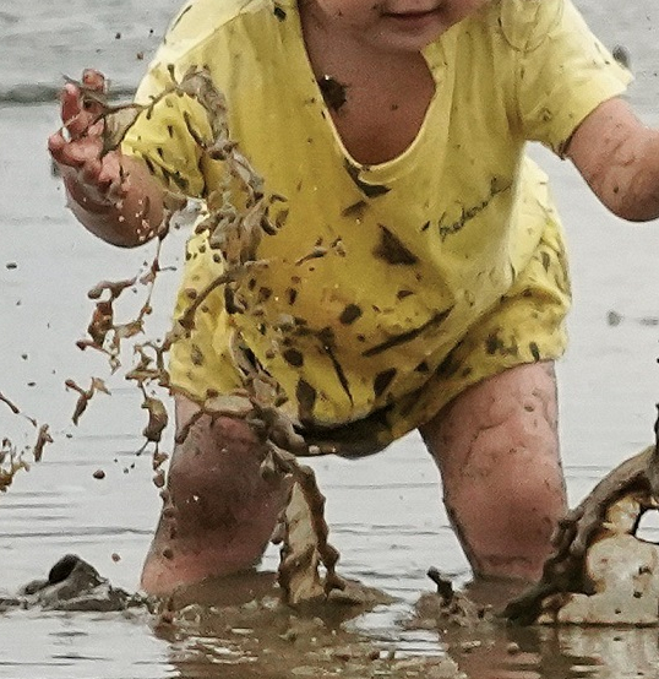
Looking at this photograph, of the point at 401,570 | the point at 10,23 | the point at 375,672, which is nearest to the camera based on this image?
the point at 375,672

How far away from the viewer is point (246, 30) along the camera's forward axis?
27.1 feet

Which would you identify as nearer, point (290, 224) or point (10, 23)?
point (290, 224)

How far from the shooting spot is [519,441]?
27.4 feet

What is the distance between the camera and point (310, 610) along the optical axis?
8.13 metres

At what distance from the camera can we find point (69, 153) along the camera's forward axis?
7.37 metres

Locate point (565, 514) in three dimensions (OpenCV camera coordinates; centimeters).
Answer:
(38, 28, 826)

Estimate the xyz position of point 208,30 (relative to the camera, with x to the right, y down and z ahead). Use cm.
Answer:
(-19, -50, 826)

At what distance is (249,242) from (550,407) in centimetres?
79

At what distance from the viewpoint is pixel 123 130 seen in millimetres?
7579

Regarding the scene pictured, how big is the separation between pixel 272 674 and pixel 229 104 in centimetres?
117

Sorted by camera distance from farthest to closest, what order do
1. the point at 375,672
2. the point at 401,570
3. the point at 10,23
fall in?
the point at 10,23
the point at 401,570
the point at 375,672

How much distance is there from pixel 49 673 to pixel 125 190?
2.59ft

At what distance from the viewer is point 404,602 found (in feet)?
27.1

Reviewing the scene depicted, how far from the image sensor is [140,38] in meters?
17.3

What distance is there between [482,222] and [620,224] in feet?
14.7

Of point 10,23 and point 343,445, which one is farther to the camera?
point 10,23

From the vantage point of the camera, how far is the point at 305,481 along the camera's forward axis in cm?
803

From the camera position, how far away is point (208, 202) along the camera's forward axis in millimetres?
8115

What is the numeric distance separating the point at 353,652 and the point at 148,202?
0.78 metres

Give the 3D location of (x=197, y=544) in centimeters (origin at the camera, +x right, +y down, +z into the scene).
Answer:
(-22, 34, 855)

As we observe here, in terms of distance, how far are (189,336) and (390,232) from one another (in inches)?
22.7
